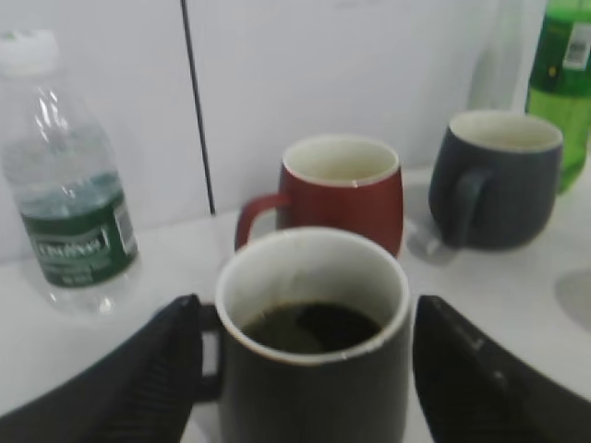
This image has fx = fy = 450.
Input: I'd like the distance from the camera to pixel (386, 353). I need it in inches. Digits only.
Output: 6.7
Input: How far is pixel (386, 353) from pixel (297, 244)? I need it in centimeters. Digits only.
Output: 7.2
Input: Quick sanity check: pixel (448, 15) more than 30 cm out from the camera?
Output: yes
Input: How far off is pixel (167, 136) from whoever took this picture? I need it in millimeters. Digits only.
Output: 356
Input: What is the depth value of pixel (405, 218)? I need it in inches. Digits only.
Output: 15.3
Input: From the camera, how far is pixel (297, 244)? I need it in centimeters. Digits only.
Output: 22.3
